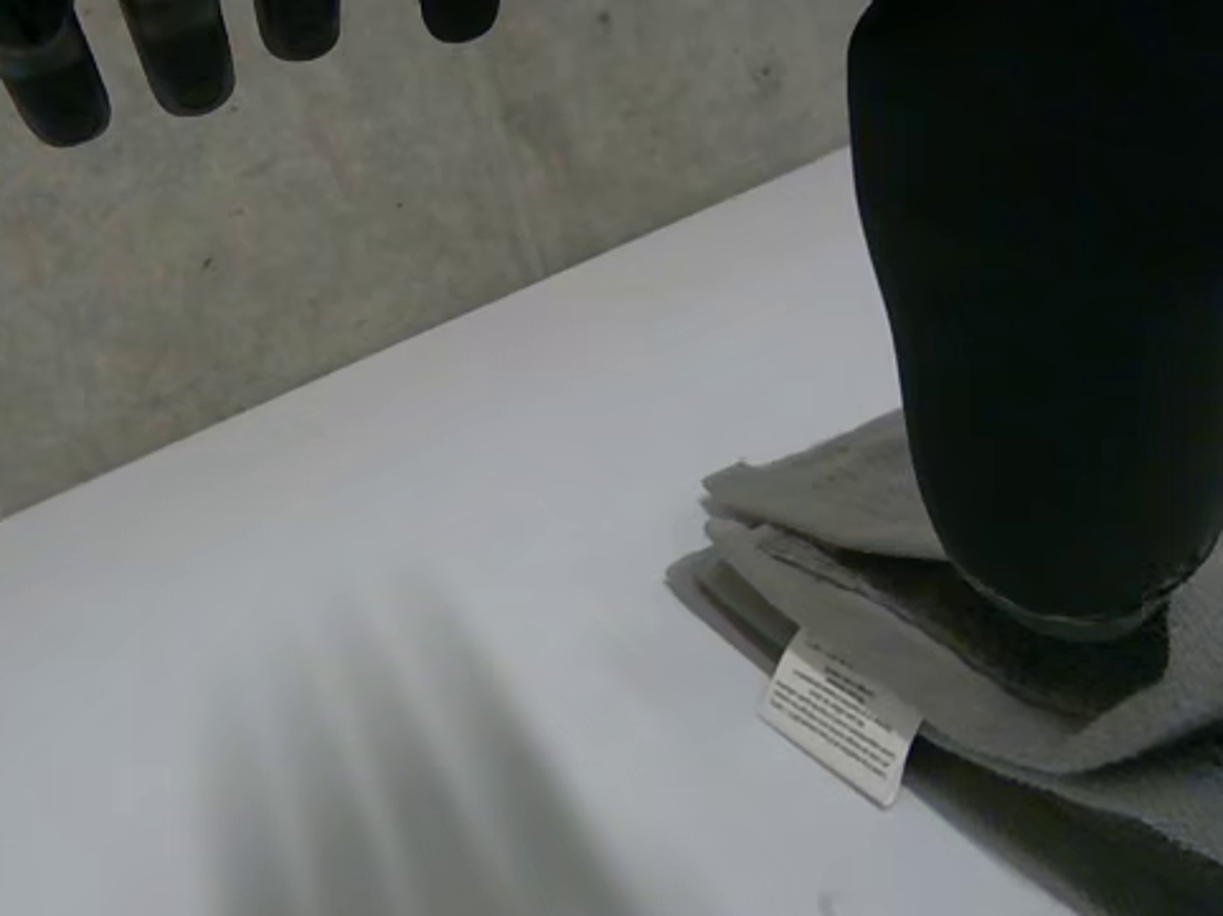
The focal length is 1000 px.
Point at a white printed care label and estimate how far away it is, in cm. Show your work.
Position in the image: (833, 711)
Opposite edges: (818, 757), (870, 681)
Size in pixels = sqrt((870 - 818)^2 + (757 - 681)^2) = 92 px
Physical size: about 2.4 cm
Distance = focal length * physical size / size in pixels = 1000 * 2.4 / 92 = 26.1 cm
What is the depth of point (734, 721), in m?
0.280
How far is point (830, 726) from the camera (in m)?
0.259
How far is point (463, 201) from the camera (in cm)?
68.4
